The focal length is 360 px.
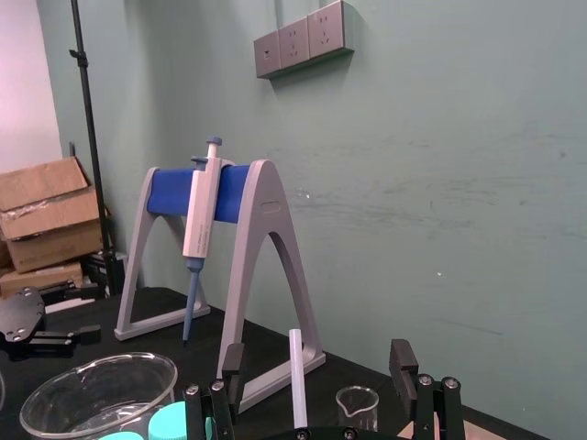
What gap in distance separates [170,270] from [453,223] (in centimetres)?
118.9

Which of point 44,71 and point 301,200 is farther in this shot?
point 44,71

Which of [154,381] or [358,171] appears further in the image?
[358,171]

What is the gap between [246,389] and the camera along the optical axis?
411 millimetres

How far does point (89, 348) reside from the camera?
21.56 inches

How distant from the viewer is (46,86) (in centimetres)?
221.4

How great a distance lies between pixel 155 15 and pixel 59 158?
154.4 centimetres

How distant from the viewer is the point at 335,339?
0.854 m

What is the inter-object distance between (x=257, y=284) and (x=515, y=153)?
2.371 feet

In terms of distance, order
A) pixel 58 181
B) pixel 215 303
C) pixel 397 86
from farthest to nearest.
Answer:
pixel 58 181
pixel 215 303
pixel 397 86

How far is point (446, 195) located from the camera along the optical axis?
2.052 ft

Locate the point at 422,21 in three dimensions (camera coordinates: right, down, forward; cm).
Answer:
(21.2, -34.7, 60.7)

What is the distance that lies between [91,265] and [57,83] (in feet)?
4.029

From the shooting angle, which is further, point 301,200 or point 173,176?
point 301,200

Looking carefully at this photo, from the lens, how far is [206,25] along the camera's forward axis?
3.356 ft

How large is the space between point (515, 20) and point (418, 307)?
1.619 feet

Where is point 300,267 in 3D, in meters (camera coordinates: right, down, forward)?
(0.004, 0.050, 0.441)

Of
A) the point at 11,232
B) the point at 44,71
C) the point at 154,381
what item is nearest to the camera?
the point at 154,381

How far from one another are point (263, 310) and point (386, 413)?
68.6cm

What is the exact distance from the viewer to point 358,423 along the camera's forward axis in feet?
1.038

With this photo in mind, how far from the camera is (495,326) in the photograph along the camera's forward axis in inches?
23.51

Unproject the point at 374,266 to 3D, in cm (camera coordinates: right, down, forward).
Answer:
(16.0, 8.4, 74.8)

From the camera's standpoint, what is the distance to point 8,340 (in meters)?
0.328
